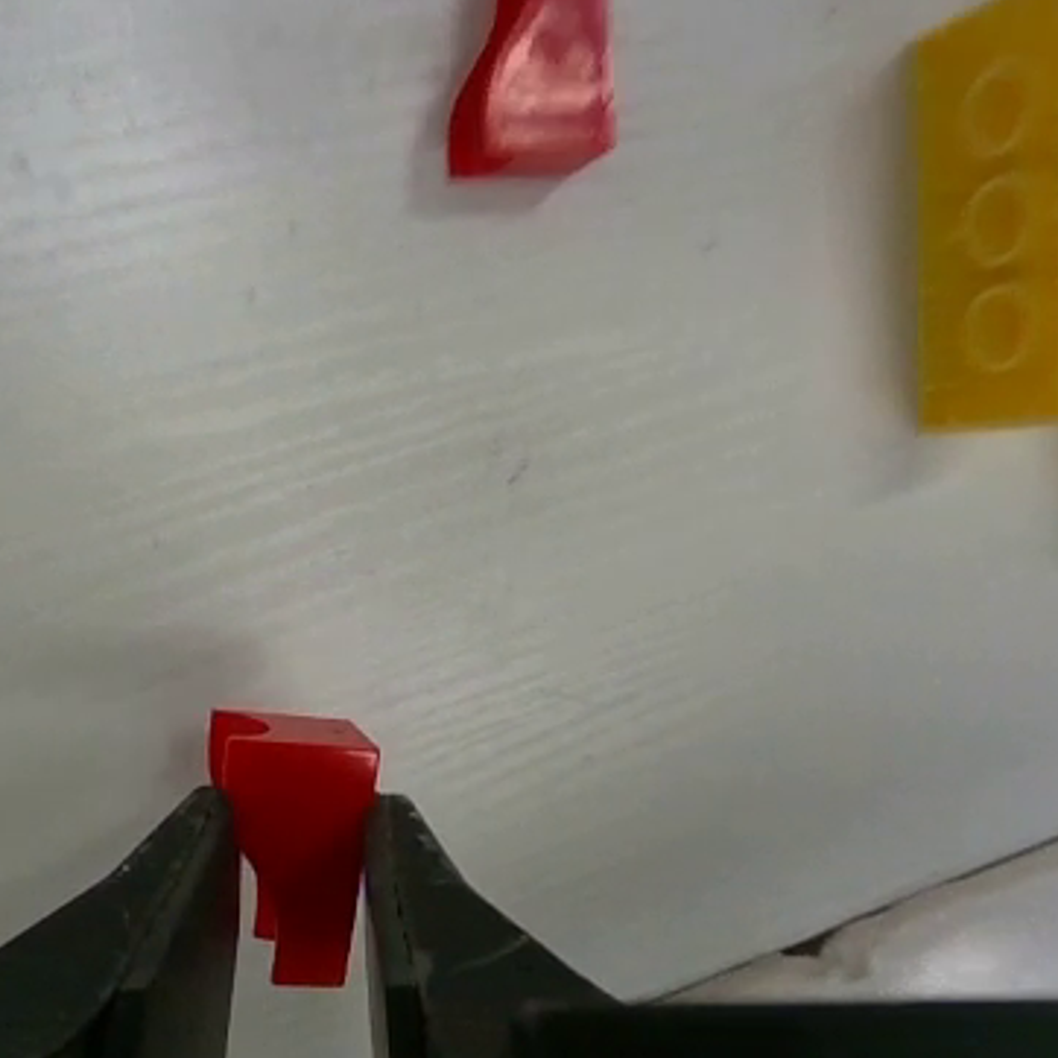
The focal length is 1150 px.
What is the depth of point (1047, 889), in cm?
21.6
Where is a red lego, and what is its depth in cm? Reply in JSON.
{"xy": [536, 109], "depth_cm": 15.4}
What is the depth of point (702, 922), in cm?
19.7
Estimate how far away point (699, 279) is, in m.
0.178
